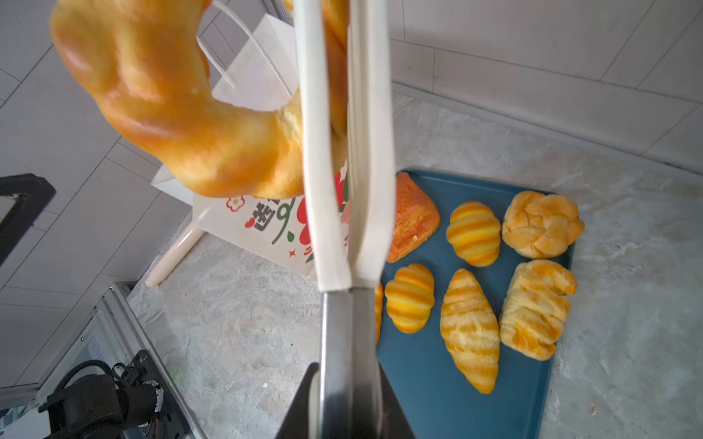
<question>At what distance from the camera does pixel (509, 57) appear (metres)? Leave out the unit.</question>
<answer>0.368</answer>
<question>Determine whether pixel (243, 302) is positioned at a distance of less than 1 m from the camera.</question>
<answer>Yes</answer>
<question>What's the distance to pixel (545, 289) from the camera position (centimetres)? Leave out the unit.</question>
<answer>29.5</answer>
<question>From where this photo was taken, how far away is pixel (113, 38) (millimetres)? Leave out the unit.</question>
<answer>88</answer>
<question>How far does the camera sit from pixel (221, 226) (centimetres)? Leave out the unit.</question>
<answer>22.7</answer>
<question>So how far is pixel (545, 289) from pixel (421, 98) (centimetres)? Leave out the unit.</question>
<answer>37.9</answer>
